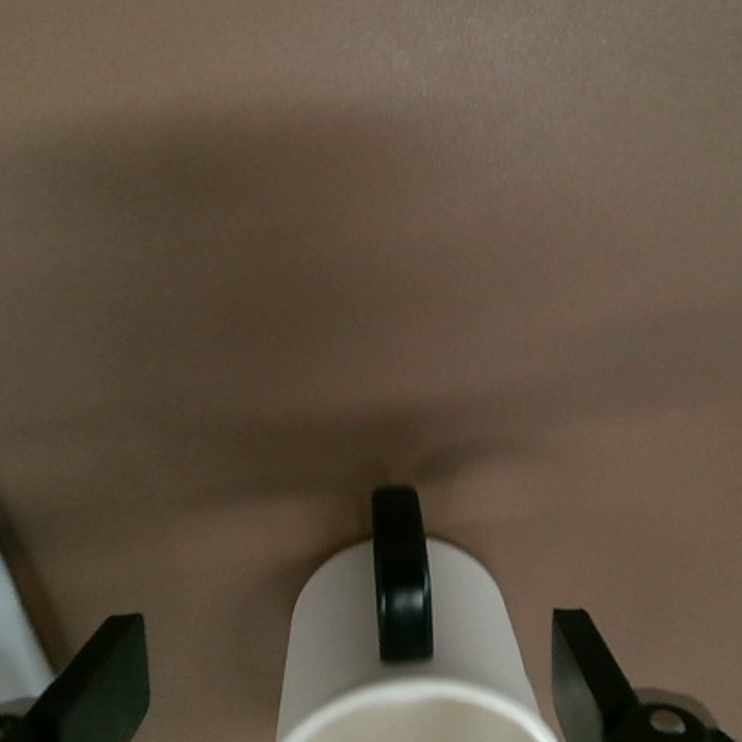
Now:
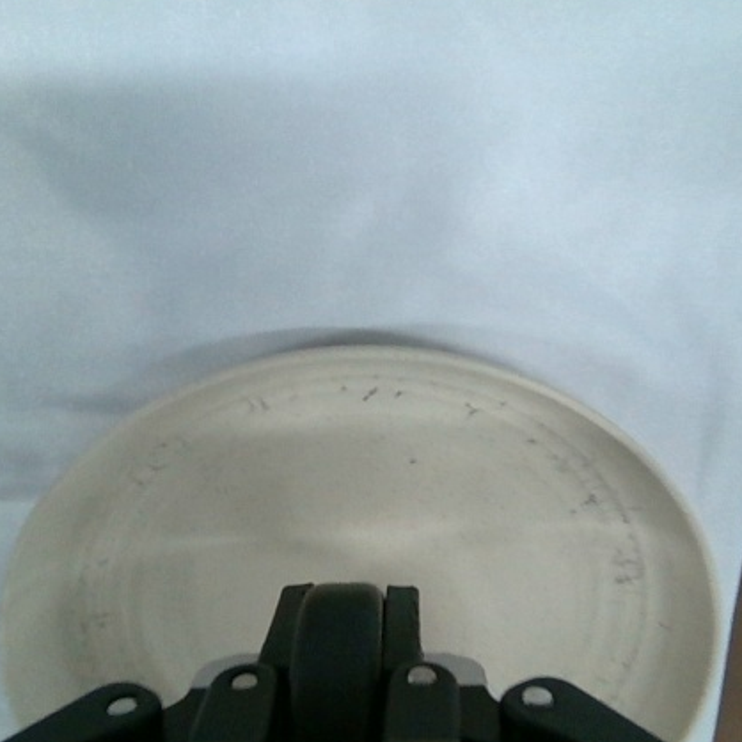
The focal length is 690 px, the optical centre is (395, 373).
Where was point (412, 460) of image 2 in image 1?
out of view
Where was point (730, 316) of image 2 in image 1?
out of view
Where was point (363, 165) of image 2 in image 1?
out of view
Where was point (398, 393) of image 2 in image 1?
out of view
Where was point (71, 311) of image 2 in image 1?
out of view
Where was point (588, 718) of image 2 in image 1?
on the gripper
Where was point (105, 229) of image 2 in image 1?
out of view
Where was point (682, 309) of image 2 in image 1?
out of view
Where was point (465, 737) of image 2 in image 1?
on the gripper
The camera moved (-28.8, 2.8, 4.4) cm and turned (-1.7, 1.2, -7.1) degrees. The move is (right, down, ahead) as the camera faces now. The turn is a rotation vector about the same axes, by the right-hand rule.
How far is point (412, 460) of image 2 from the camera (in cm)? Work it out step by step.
Same point in image 1: out of view, so can't triangulate
Depth ≈ 21.7 cm
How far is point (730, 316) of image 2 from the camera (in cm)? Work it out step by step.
Same point in image 1: out of view, so can't triangulate
Depth ≈ 20.6 cm
